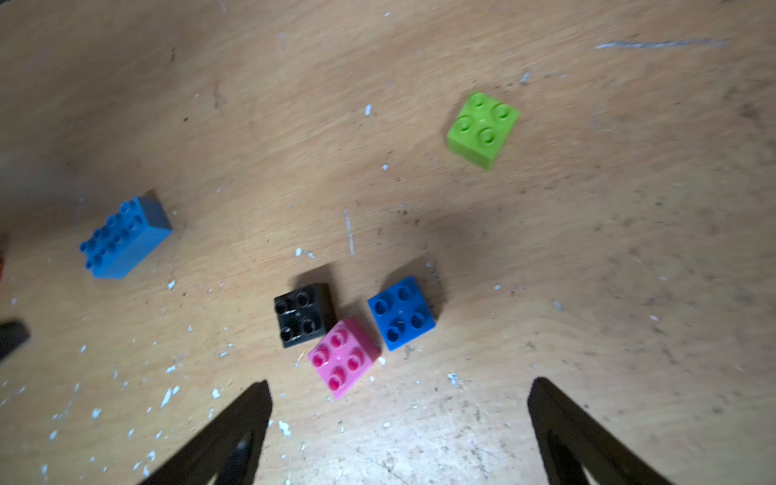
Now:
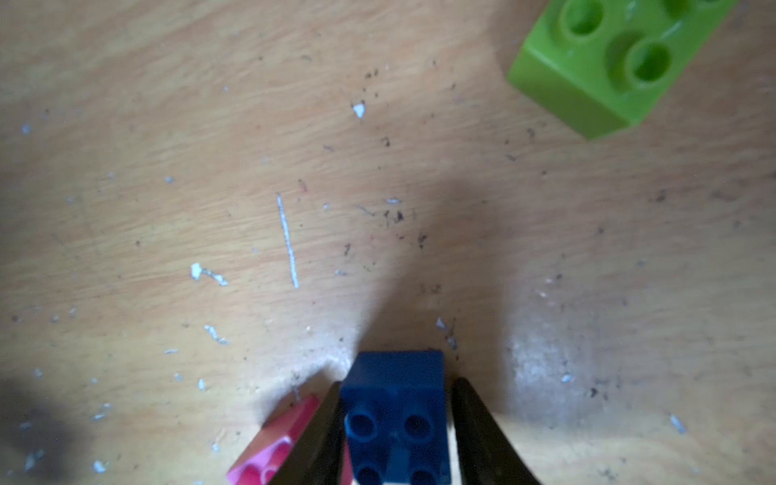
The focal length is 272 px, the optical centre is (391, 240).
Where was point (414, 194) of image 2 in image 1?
[411, 201]
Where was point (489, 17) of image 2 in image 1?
[439, 127]
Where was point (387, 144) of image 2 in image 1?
[398, 180]
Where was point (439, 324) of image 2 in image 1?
[428, 265]
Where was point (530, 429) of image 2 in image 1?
[483, 321]
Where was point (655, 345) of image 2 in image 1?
[537, 263]
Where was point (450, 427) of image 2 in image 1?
[438, 324]
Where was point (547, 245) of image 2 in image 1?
[476, 218]
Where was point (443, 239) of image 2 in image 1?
[427, 220]
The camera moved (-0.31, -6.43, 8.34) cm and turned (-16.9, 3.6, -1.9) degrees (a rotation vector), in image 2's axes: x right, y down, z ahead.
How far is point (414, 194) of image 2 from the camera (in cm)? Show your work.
Same point in image 1: (411, 201)
Lens distortion: small
Corrected for the turn = (411, 201) rotated by (16.9, -3.6, 1.9) degrees = (398, 114)
Shift in y = 114 - 194 = -80 px
Pixels from centre = 114 - 240 = -126 px
Depth = (focal length * move down - pixels from centre * move ahead) / shift = (272 * (-6.43) - (-126) * 8.34) / (-80) = (-1748.96 - (-1050.84)) / (-80) = -698.12 / (-80) = 8.7 cm
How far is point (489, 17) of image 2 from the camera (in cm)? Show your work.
Same point in image 1: (439, 127)
Lens distortion: small, but non-square pixels can throw off triangulation
Depth: about 8.0 cm
